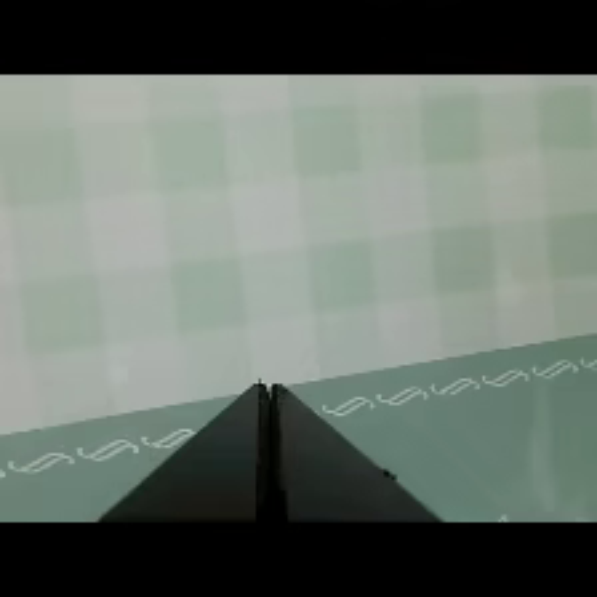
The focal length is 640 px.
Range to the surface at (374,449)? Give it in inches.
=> Along the camera's viewing axis, the surface at (374,449) is 15.0 in out.
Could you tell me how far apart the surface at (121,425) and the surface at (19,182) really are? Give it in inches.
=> The surface at (121,425) and the surface at (19,182) sit about 5.5 in from each other.
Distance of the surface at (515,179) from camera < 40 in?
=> yes
